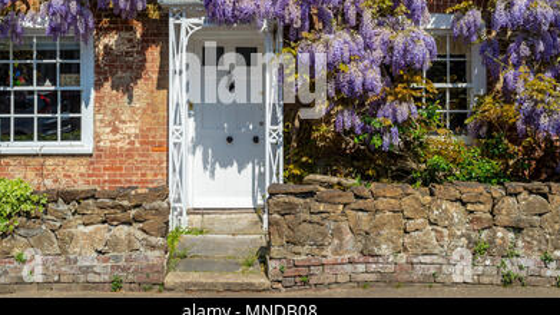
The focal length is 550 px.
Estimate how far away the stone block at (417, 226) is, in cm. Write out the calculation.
Edge pixels: (404, 227), (428, 223)
Physical size ≈ 23.4 cm
Size in the image = √((428 − 404)² + (227 − 223)²) = 24 px
Distance = focal length × physical size / size in the image = 550 × 23.4 / 24 = 536.2 cm
